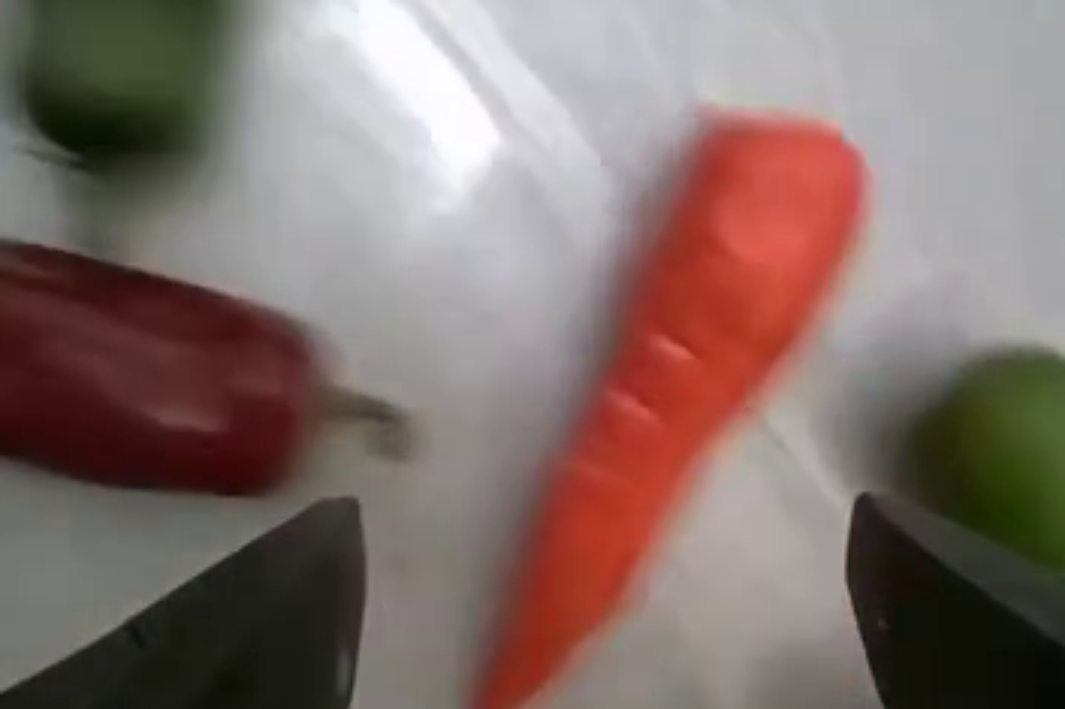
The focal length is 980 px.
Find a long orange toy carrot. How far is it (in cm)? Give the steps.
Pixel: (671, 387)
Edge pixels: (569, 661), (802, 118)
Span in pixels = sqrt((802 - 569)**2 + (661 - 118)**2) = 591 px
Actual span ~ 13.0 cm
Distance = focal length * actual span / span in pixels = 980 * 13.0 / 591 = 21.6 cm
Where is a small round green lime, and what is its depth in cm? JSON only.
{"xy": [1033, 457], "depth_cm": 21.4}
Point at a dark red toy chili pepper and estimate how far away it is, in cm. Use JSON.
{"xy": [22, 372], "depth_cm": 18.7}
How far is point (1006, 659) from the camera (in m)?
0.077
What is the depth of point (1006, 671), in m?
0.077
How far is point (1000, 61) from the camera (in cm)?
23.8
